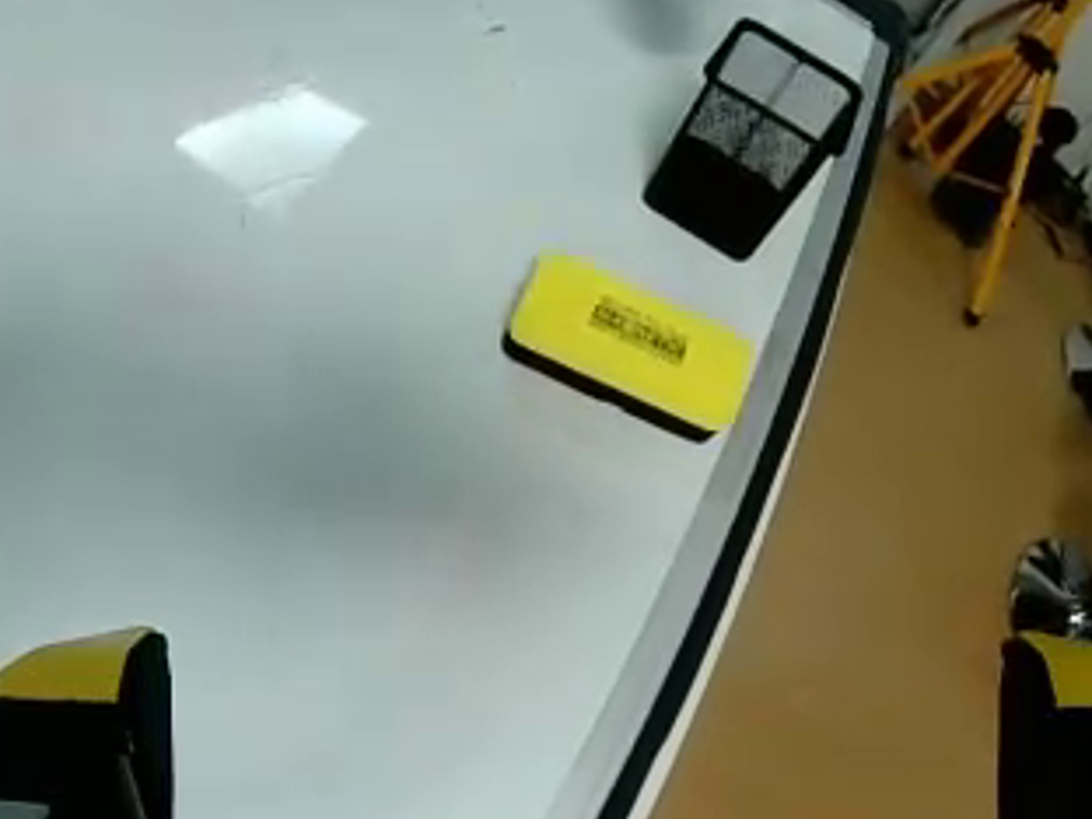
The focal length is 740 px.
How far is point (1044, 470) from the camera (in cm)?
152.0
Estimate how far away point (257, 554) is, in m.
0.257
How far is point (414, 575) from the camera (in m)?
0.273
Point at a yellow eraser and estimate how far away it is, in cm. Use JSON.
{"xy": [593, 330], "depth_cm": 32.8}
